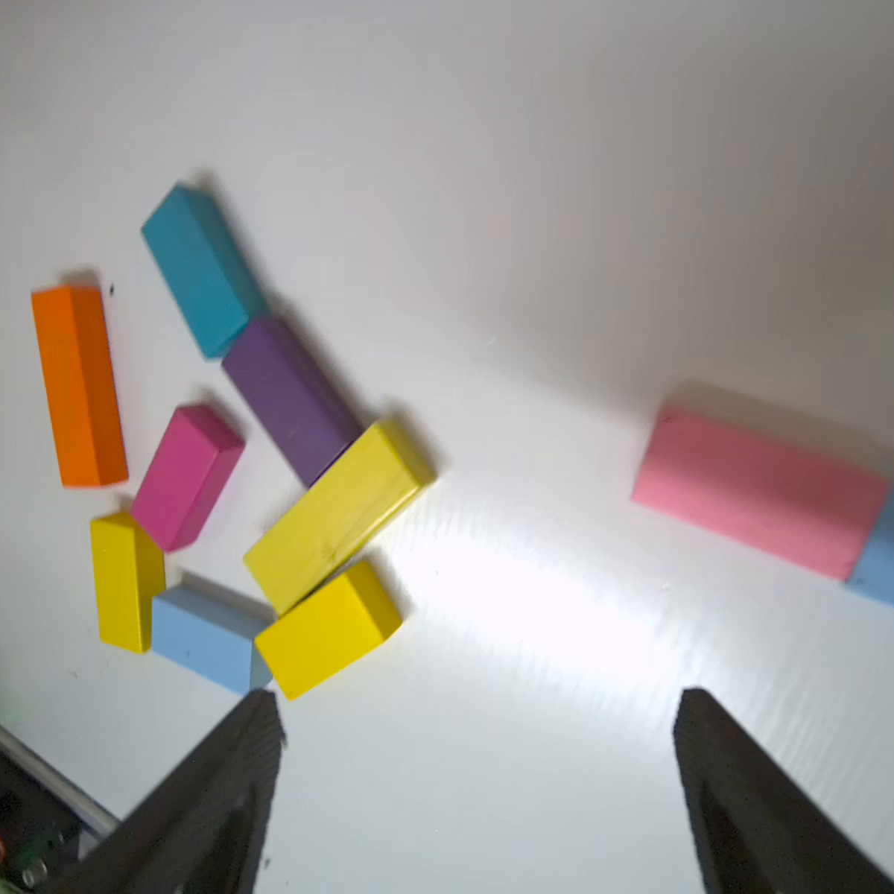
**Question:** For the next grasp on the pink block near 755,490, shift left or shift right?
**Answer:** right

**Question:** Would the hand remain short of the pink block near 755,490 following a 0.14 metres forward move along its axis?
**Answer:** no

